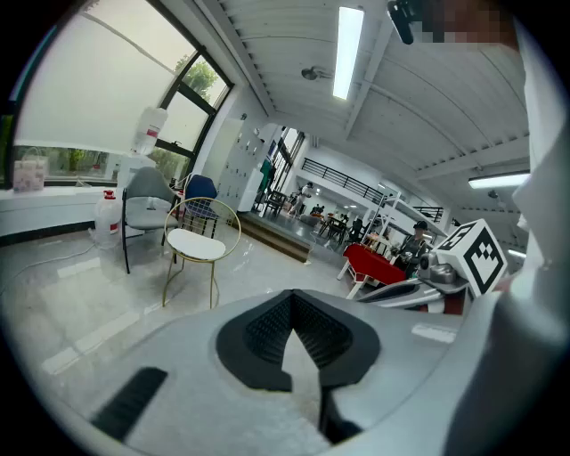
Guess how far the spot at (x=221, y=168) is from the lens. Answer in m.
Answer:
1.85
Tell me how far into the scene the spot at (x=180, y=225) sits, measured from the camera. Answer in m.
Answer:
1.65
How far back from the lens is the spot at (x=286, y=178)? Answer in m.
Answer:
4.33
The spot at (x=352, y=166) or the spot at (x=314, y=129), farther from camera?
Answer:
spot at (x=352, y=166)
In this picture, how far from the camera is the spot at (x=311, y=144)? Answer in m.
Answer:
4.09
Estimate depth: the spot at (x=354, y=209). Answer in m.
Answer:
4.12
